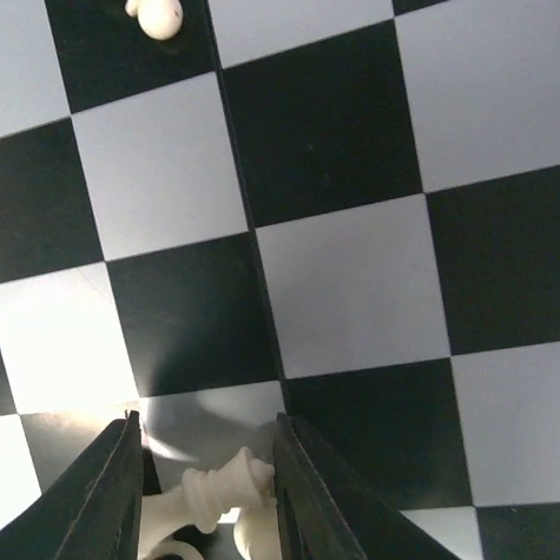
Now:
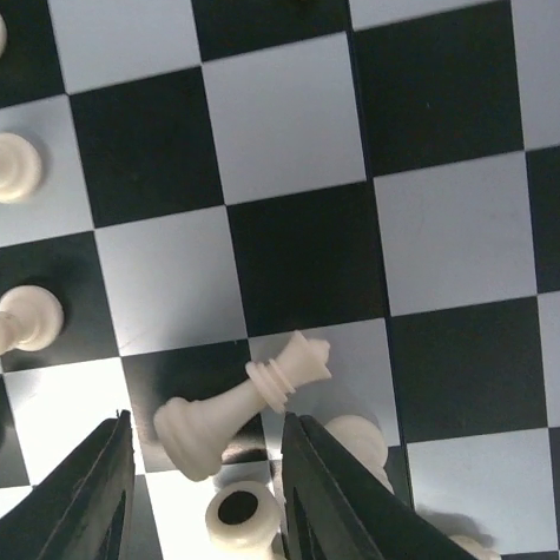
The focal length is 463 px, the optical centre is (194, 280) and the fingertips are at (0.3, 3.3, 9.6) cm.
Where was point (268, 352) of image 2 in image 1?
[161, 414]
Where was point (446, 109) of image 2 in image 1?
[331, 150]
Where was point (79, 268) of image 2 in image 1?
out of view
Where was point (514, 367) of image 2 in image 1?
[428, 434]
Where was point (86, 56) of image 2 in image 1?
out of view
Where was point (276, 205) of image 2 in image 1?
[157, 260]
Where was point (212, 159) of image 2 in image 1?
[89, 214]
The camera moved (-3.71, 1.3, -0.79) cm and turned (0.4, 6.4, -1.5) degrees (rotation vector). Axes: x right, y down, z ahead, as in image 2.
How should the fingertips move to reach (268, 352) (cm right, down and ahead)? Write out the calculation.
In image 1: (161, 414)
Lens distortion: small
Without the rotation = (161, 414) rotated by (-0.4, -6.4, 1.5) degrees = (105, 418)
Disparity in x = 105 - 268 = -163 px
Pixels from centre = 105 - 194 = -89 px
Depth = (focal length * move right - pixels from centre * move ahead) / disparity = (463 * (-3.71) - (-89) * (-0.79)) / (-163) = (-1717.73 - 70.31) / (-163) = -1788.04 / (-163) = 11.0 cm
Right of the camera = (x - centre x) * depth / focal length = (268 - 194) * 11.0 / 463 = 1.8 cm
Down from the camera = (y - centre y) * depth / focal length = (352 - 280) * 11.0 / 463 = 1.7 cm
Offset = (right, down, depth) - fingertips = (1.8, 1.7, 11.0) - (0.3, 3.3, 9.6) = (1.5, -1.6, 1.4) cm
Between the fingers? no
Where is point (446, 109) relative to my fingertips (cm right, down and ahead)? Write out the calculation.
In image 1: (331, 150)
Lens distortion: small
Without the rotation = (331, 150) rotated by (-0.4, -6.4, 1.5) degrees = (279, 160)
Disparity in x = 279 - 446 = -167 px
Pixels from centre = 279 - 194 = 85 px
Depth = (focal length * move right - pixels from centre * move ahead) / disparity = (463 * (-3.71) - 85 * (-0.79)) / (-167) = (-1717.73 - (-67.15)) / (-167) = -1650.58 / (-167) = 9.9 cm
Right of the camera = (x - centre x) * depth / focal length = (446 - 194) * 9.9 / 463 = 5.4 cm
Down from the camera = (y - centre y) * depth / focal length = (109 - 280) * 9.9 / 463 = -3.7 cm
Offset = (right, down, depth) - fingertips = (5.4, -3.7, 9.9) - (0.3, 3.3, 9.6) = (5.1, -7.0, 0.3) cm
Between the fingers? no
